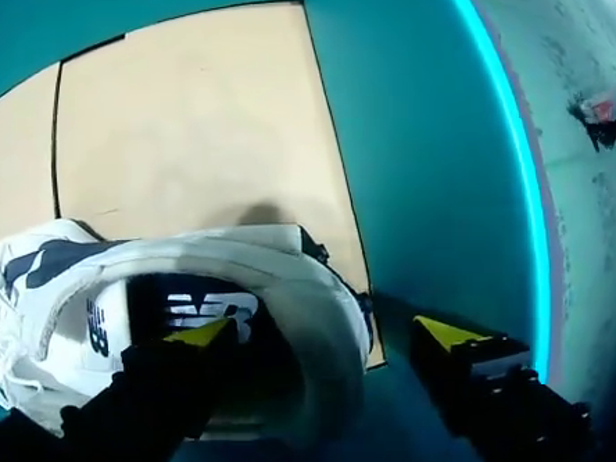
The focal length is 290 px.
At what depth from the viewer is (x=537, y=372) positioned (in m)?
0.056

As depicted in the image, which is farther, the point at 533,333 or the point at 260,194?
the point at 260,194

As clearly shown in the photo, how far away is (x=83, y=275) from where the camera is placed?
80 millimetres

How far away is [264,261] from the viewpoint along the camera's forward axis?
0.091m

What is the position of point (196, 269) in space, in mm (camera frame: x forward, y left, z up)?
(93, 37, -13)

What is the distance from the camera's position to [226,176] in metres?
0.176

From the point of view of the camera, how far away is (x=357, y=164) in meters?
0.164

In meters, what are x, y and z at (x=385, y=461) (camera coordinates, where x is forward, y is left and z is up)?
(0.097, -0.032, -0.102)

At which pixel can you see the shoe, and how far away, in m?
[279,278], 0.087 m

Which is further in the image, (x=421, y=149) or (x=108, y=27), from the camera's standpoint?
(x=108, y=27)

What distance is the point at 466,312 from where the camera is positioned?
92mm

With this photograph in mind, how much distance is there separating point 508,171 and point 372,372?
166 millimetres

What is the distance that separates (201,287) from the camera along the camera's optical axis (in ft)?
0.412

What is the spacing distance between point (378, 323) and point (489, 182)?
0.465 ft

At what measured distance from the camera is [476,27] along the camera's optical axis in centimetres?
5.6

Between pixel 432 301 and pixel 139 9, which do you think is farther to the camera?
pixel 139 9

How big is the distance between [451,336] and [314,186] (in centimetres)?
12.7

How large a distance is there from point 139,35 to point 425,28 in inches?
8.23
